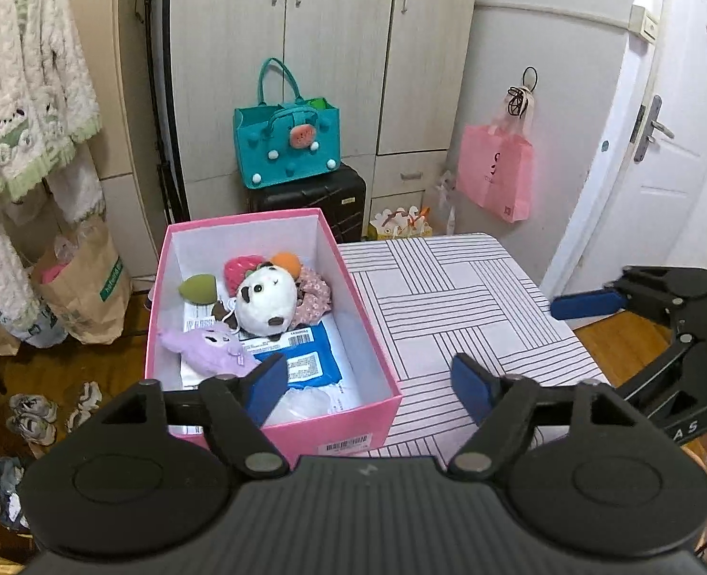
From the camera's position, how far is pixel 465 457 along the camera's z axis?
0.061 m

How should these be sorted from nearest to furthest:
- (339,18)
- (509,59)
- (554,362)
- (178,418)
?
(178,418), (554,362), (339,18), (509,59)

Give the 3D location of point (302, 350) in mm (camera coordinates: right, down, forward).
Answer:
(-58, 71, 396)

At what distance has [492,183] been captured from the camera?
1.094m

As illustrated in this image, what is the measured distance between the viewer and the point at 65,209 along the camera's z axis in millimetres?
850

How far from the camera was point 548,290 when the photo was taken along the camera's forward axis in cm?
110.4

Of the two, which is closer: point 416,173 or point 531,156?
point 531,156

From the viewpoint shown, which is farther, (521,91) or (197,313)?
(521,91)

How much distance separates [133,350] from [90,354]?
0.669 ft

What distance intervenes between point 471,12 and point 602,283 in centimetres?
115.5

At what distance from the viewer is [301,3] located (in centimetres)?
78.3

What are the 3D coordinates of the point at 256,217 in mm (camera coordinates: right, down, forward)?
(-125, -89, 441)

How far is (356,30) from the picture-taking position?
90.4 centimetres

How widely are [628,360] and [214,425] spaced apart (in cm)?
174.5

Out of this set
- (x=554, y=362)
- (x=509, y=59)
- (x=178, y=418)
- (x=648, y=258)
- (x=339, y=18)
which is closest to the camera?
(x=178, y=418)

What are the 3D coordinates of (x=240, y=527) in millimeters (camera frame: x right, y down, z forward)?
(-17, 36, 42)

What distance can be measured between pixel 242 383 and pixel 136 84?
1256 millimetres

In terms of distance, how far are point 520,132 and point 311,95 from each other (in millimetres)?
682

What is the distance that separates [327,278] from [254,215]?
12.5cm

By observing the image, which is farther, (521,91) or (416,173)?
(416,173)

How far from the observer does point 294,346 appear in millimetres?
398

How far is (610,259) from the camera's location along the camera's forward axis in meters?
1.056

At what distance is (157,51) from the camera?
2.840ft
